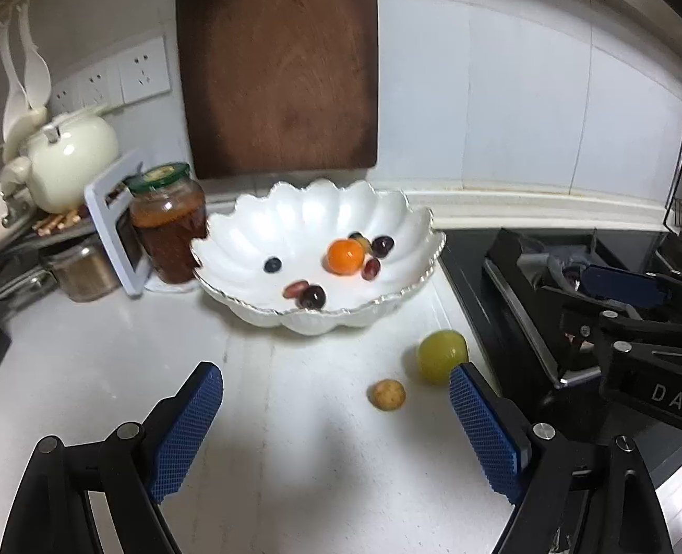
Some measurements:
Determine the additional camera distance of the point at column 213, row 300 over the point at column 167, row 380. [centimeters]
~9.3 cm.
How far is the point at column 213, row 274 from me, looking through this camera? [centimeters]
~33.4 cm.
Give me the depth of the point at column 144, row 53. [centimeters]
~31.9 cm.
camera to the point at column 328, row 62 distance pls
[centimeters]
~34.8 cm.
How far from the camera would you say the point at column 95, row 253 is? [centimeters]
~33.9 cm.
